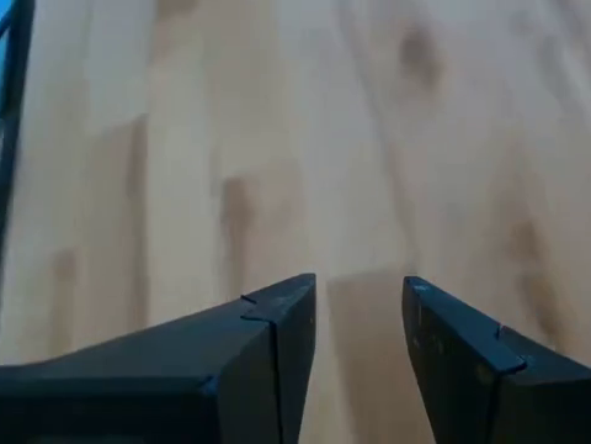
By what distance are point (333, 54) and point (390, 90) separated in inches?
1.59

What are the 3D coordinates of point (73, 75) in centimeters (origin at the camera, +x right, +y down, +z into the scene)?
(-14.4, -9.5, 27.2)

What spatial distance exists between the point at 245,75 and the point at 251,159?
54mm

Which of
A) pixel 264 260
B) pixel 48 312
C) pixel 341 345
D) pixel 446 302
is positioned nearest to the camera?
pixel 446 302

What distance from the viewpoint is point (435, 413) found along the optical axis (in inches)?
3.21

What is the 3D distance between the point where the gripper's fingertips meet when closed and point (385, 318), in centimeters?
6.2

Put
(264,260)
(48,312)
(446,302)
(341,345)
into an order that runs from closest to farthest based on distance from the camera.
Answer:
(446,302)
(341,345)
(264,260)
(48,312)

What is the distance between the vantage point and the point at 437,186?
0.567 feet

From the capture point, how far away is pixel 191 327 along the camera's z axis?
0.219 feet

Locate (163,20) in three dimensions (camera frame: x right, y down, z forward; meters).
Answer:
(-0.084, -0.129, 0.263)

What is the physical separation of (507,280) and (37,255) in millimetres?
240

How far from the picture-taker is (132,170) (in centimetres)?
23.0

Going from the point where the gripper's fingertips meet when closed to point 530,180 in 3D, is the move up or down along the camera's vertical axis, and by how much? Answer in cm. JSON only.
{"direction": "up", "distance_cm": 3.6}

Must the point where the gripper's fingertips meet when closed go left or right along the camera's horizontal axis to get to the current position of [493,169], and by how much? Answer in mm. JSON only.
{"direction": "right", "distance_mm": 66}

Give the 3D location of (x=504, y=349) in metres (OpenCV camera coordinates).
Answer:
(0.034, 0.021, 0.063)

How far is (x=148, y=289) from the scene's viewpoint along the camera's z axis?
7.98 inches

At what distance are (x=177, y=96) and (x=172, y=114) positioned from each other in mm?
12

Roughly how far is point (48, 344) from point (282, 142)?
156 mm

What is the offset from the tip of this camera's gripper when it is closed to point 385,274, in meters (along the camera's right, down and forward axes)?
(0.019, 0.003, 0.061)

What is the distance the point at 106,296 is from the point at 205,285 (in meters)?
0.06

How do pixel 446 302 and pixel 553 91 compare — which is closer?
pixel 446 302

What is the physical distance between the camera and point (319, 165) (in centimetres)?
19.4

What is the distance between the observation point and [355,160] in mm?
189

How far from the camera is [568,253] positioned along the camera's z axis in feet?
0.49

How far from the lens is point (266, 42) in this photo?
9.06 inches

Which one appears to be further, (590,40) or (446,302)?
(590,40)
